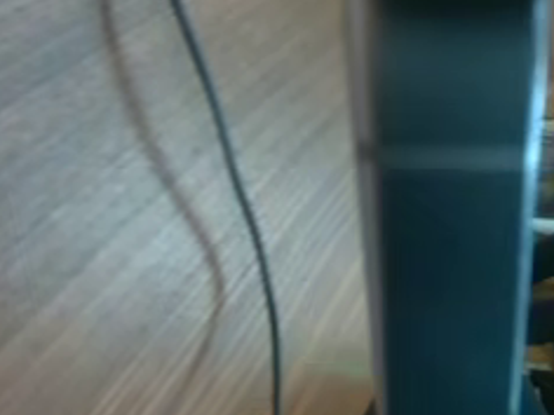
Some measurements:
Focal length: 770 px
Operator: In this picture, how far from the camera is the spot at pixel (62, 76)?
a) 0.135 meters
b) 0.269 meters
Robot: b)
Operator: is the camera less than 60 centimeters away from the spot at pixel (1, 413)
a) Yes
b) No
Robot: a)
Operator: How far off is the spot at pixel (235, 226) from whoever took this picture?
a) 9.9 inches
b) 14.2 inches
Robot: b)
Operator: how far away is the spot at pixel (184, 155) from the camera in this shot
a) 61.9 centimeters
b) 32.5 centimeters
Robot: b)
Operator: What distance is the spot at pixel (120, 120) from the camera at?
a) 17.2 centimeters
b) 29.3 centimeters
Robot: b)
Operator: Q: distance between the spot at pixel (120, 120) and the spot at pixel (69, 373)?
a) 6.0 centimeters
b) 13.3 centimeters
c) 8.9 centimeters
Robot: c)
